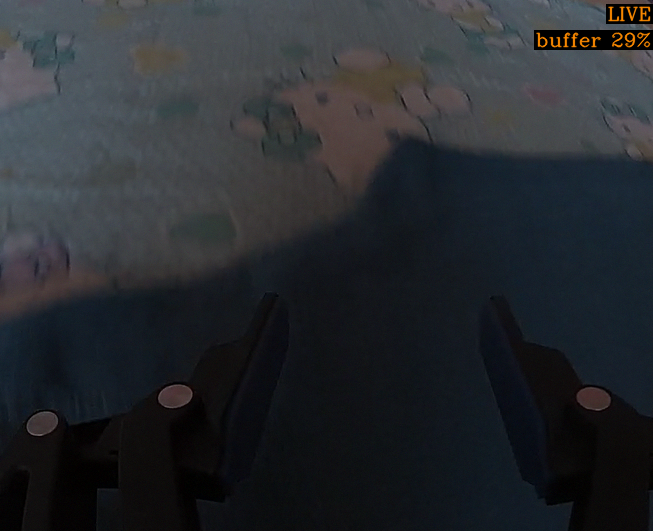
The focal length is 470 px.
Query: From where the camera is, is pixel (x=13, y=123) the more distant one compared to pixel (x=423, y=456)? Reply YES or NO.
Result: YES
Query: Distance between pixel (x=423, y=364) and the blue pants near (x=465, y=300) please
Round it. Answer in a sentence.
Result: Between pixel (x=423, y=364) and the blue pants near (x=465, y=300), the distance is 3 centimetres.
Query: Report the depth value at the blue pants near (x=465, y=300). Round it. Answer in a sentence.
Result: The z-distance from the camera to the blue pants near (x=465, y=300) is 17 centimetres.
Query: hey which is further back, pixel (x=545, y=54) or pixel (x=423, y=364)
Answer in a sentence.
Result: Of pixel (x=545, y=54) and pixel (x=423, y=364), the one farther from the camera is pixel (x=545, y=54).
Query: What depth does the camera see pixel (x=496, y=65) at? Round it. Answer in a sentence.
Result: In this image, the depth of pixel (x=496, y=65) is roughly 30 centimetres.
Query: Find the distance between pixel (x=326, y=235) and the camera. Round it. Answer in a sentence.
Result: From the viewpoint of this photo, pixel (x=326, y=235) is 17 centimetres away.
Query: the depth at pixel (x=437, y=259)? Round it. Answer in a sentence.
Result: The range from the camera to pixel (x=437, y=259) is 18 centimetres.
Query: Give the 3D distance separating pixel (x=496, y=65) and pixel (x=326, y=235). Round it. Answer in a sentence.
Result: The vector from pixel (x=496, y=65) to pixel (x=326, y=235) has a length of 22 centimetres.
